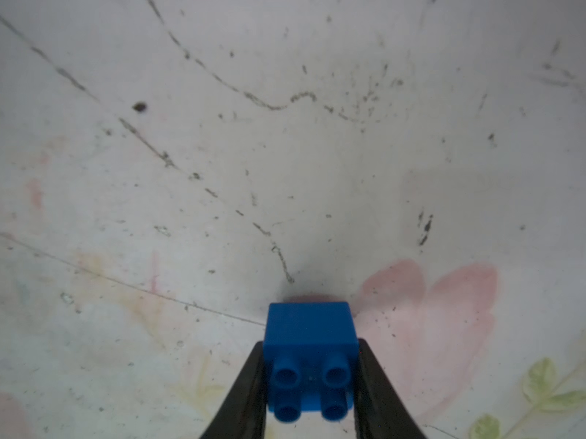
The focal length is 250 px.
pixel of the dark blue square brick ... x=309, y=326
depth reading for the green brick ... not in the image
